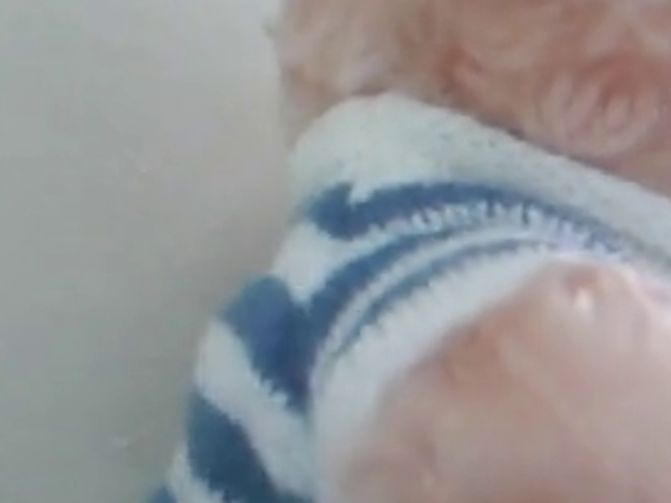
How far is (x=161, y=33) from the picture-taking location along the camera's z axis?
262 millimetres

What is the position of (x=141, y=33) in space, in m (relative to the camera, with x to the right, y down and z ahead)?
(-0.040, -0.046, 0.259)

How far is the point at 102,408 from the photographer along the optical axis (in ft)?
0.736

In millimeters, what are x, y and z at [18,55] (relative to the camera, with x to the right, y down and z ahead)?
(-61, -38, 241)

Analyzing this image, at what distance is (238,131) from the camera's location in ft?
0.866

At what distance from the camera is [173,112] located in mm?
256

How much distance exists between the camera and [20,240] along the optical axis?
0.745 feet

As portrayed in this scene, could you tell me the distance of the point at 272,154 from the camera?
10.54 inches

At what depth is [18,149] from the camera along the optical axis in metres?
0.233

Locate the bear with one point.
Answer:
[588, 40]

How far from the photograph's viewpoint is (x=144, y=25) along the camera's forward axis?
0.260m

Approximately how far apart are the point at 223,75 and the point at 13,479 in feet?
0.328
